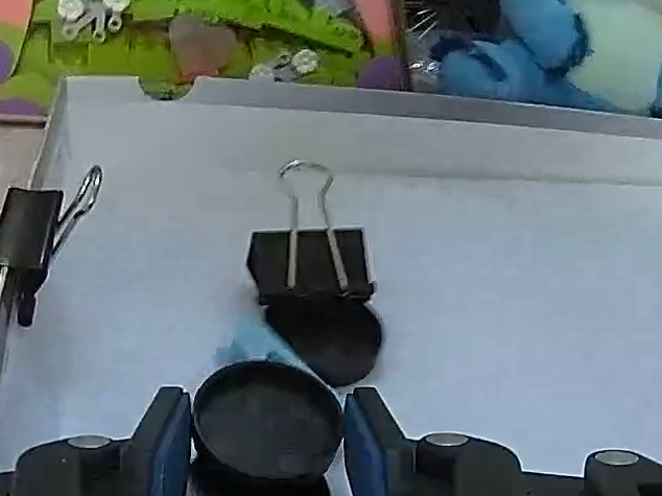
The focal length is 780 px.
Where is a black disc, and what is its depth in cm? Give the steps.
Location: (332, 336)
Edges: (299, 297), (371, 369)
Size in the image = √((371 − 299)² + (369 − 297)²) = 102 px
Real size ≈ 2.8 cm
Depth = focal length × real size ÷ size in the image = 780 × 2.8 ÷ 102 = 21.4 cm
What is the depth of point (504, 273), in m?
0.255
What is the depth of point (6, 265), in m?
0.180
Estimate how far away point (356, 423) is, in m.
0.126
